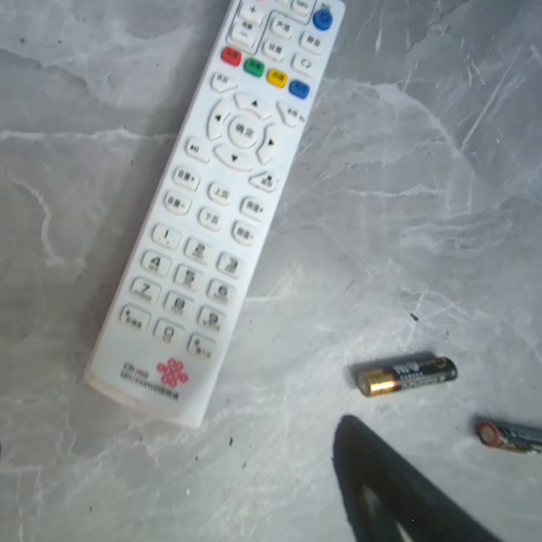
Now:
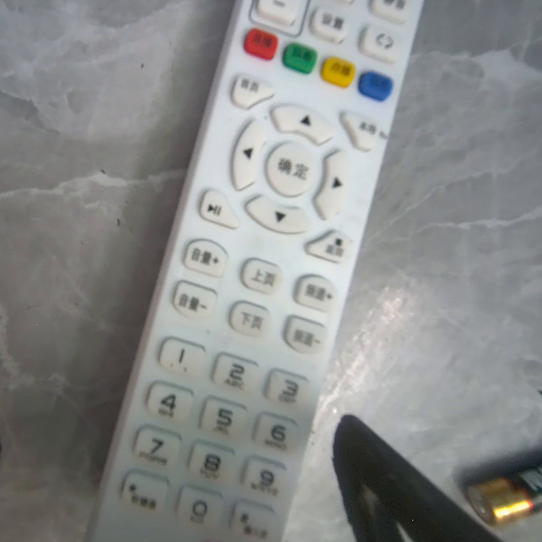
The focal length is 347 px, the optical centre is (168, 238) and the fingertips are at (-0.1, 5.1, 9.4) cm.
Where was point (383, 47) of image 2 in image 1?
[305, 67]
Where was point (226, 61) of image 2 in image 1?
[210, 63]
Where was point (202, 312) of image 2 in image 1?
[181, 210]
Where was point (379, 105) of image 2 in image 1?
[300, 101]
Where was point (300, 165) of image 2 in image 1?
[249, 129]
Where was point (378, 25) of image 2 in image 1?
[303, 53]
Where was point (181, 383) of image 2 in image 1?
[164, 252]
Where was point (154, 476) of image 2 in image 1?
[142, 309]
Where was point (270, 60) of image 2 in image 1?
[236, 66]
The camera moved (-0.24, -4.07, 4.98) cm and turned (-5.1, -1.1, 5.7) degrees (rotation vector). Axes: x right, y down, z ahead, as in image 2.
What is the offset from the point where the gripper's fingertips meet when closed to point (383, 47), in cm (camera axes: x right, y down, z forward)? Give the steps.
In image 1: (305, 67)
Lens distortion: small
Without the rotation = (305, 67) rotated by (5.1, 1.1, -5.7) degrees = (300, 11)
Shift in x = 300 - 383 = -83 px
Pixels from centre = 300 - 168 = 132 px
Depth = (focal length * move right - pixels from centre * move ahead) / shift = (347 * (-0.24) - 132 * 4.98) / (-83) = (-83.28 - 657.36) / (-83) = -740.64 / (-83) = 8.9 cm
Right of the camera: about 5.6 cm
Down from the camera: about -4.6 cm
From the fingertips = (right, down, depth) - fingertips = (5.6, -4.6, 8.9) - (-0.1, 5.1, 9.4) = (5.7, -9.7, -0.5) cm
Is that point where the fingertips would close? no
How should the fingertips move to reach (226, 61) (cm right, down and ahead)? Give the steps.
In image 1: (210, 63)
Lens distortion: small, but non-square pixels can throw off triangulation
Depth: about 9.1 cm
Right of the camera: about 1.5 cm
Down from the camera: about -4.4 cm
From the fingertips = (right, down, depth) - fingertips = (1.5, -4.4, 9.1) - (-0.1, 5.1, 9.4) = (1.6, -9.5, -0.3) cm
Is that point where the fingertips would close? no
